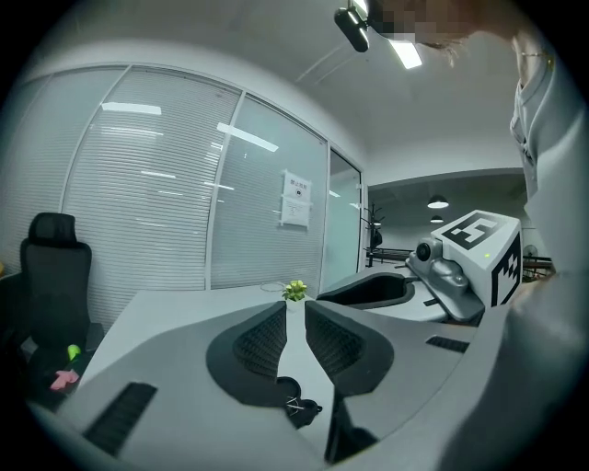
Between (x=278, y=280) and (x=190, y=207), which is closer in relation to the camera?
(x=190, y=207)

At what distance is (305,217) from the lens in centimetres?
126.4

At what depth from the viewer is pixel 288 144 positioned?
3.746 ft

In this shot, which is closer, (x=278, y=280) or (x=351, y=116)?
(x=278, y=280)

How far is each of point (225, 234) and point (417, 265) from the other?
945mm

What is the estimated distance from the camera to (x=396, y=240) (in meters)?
2.666

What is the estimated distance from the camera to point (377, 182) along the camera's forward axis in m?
1.990

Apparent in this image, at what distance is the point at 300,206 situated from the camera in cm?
122.6

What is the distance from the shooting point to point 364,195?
2050 mm

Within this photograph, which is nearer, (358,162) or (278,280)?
(278,280)

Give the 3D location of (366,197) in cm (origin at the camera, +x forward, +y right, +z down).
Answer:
(207.3, 115.9, -61.7)

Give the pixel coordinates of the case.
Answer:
(306, 410)

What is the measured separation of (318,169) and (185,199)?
1238 mm

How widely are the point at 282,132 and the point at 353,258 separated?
182.9 cm

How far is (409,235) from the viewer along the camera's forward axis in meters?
2.456

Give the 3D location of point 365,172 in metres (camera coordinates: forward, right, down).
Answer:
(2.106, 1.201, -1.072)

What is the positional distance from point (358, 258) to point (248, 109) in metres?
2.258

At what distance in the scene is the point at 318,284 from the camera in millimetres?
1418
